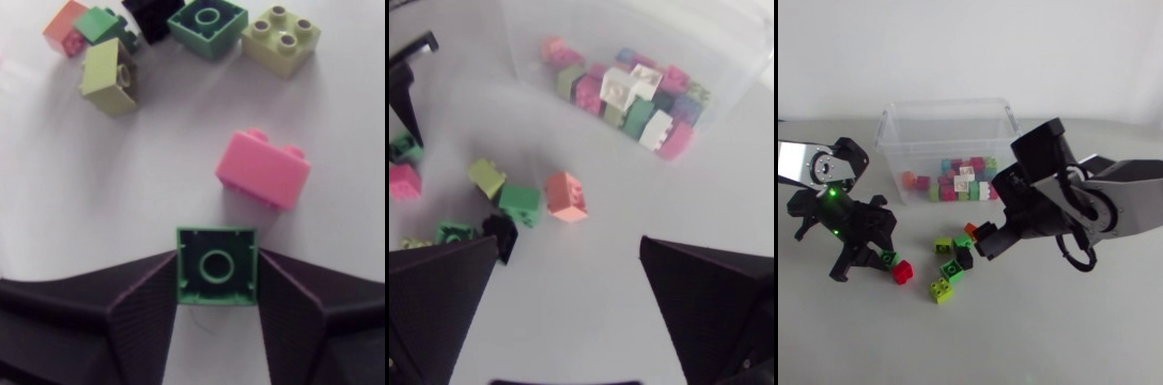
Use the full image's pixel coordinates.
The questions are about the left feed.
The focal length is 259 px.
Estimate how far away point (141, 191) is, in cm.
13.0
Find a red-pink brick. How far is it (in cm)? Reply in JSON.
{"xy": [261, 169], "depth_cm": 9.3}
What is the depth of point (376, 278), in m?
0.11
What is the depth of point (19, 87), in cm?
15.7
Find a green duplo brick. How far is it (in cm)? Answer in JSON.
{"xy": [217, 265], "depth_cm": 9.9}
